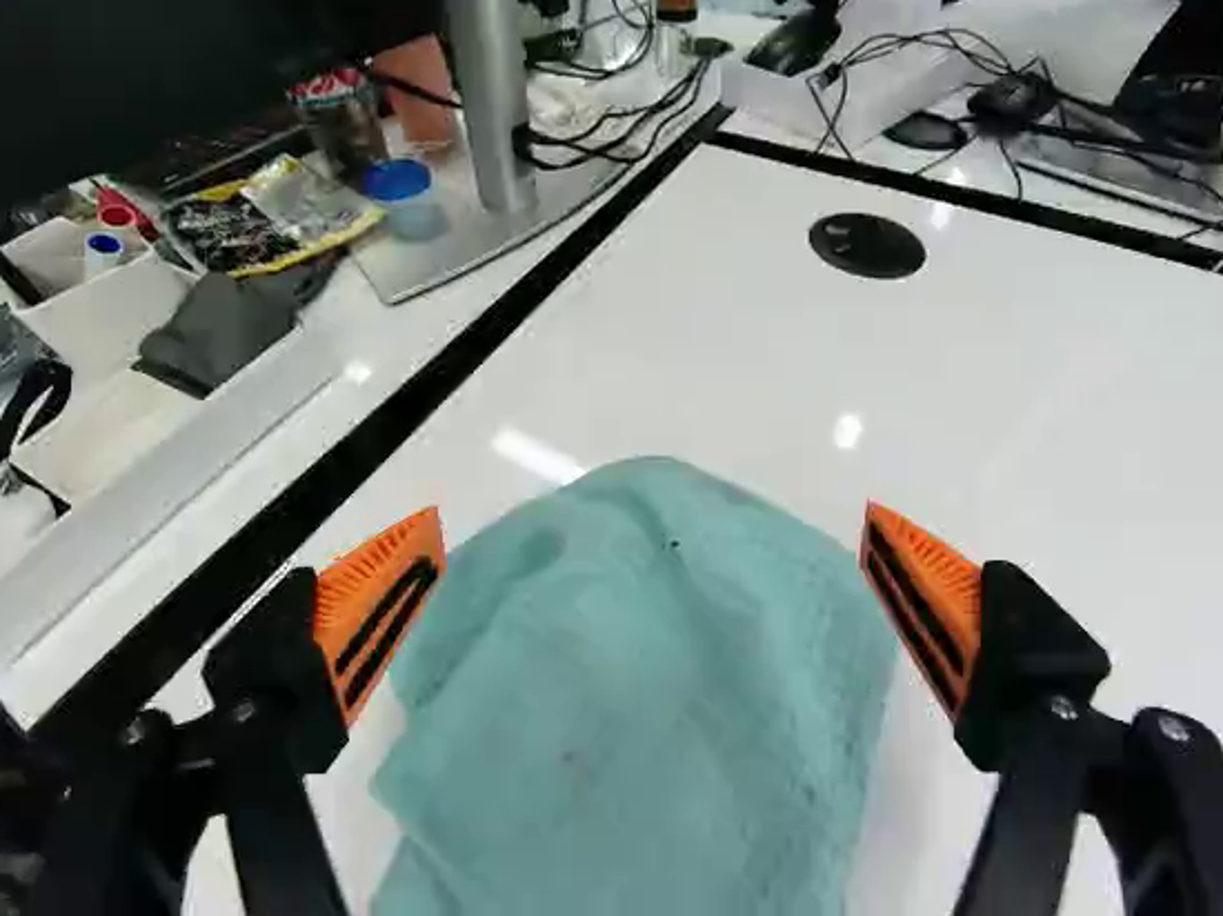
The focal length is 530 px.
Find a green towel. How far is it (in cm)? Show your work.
Pixel: (641, 672)
Endpoints: (394, 687), (886, 687)
Size in pixels = 886 − 394 = 492 px
Real size ≈ 18.0 cm
Distance from the camera = focal length × real size / size in pixels = 530 × 18.0 / 492 = 19.4 cm
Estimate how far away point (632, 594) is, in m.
0.198
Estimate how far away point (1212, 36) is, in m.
0.439
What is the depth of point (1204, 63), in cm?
45.1
